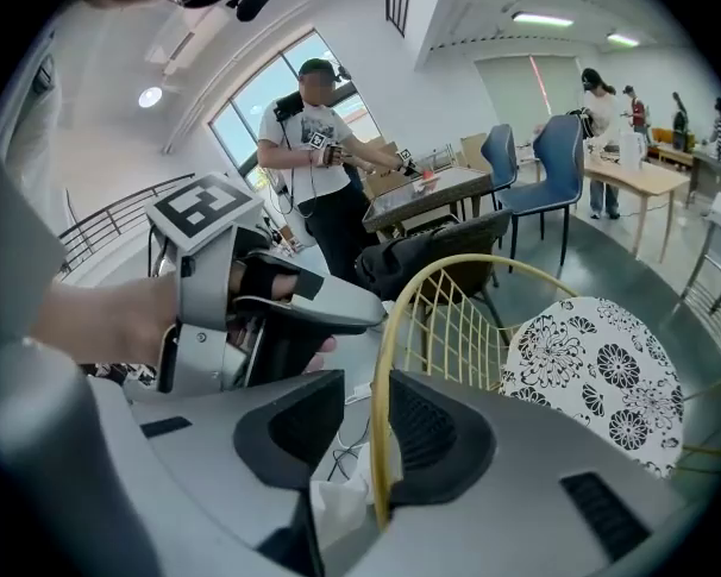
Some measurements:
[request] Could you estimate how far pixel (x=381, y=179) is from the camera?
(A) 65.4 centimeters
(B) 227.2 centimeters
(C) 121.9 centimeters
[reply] (B)
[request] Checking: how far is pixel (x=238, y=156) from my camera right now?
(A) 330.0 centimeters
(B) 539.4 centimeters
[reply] (A)
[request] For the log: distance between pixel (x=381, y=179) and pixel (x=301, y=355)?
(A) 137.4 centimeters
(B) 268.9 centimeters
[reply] (B)
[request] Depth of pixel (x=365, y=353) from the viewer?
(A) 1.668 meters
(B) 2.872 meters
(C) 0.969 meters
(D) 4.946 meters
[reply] (C)
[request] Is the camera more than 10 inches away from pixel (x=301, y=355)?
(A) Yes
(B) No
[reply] (B)
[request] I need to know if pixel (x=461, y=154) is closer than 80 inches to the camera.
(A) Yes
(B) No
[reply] (B)
